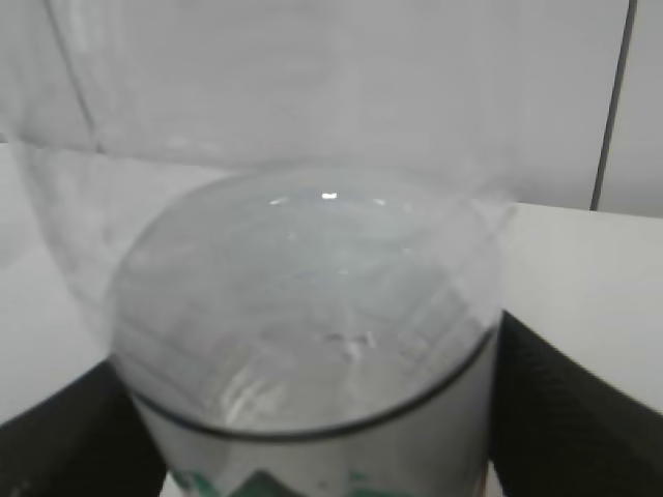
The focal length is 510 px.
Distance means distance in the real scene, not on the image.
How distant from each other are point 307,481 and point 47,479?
33 mm

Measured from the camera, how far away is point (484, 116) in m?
0.319

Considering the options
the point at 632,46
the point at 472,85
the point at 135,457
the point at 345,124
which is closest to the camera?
the point at 135,457

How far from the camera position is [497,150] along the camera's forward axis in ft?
1.073

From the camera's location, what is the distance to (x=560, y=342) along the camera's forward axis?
0.745ft

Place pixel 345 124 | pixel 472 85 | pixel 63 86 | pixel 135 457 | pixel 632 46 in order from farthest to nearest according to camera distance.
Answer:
pixel 63 86 → pixel 345 124 → pixel 472 85 → pixel 632 46 → pixel 135 457

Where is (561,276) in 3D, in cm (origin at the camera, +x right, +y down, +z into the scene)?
(11.7, 2.4, 26.1)

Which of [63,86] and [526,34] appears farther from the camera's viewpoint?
[63,86]

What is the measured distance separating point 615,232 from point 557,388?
0.787 feet

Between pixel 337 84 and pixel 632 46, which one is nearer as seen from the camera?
pixel 632 46

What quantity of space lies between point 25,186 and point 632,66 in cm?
45.1

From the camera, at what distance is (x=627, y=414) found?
73 millimetres

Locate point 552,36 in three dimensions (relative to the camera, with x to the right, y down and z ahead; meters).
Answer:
(0.119, -0.105, 0.279)

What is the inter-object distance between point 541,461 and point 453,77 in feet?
0.877

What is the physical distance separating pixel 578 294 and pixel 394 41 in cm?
18.2

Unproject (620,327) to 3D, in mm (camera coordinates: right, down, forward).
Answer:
(128, 44, 230)

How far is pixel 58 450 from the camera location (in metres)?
0.067

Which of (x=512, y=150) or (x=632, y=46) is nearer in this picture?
(x=632, y=46)

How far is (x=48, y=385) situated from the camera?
24.2 cm

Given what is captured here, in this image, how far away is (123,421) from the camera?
0.081 m

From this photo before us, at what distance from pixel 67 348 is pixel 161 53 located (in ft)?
0.758

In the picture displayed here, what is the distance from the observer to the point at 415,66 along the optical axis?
12.56 inches

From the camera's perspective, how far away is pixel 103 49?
16.08 inches
